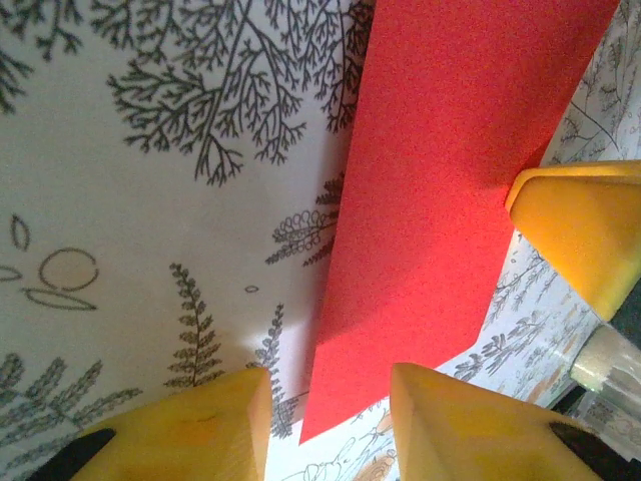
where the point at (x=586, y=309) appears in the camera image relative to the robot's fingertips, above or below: above
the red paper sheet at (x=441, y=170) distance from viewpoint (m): 0.104
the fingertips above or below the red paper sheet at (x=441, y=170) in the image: below
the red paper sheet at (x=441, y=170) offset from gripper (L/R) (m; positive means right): 0.029
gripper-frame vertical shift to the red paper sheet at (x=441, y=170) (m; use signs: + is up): 0.043
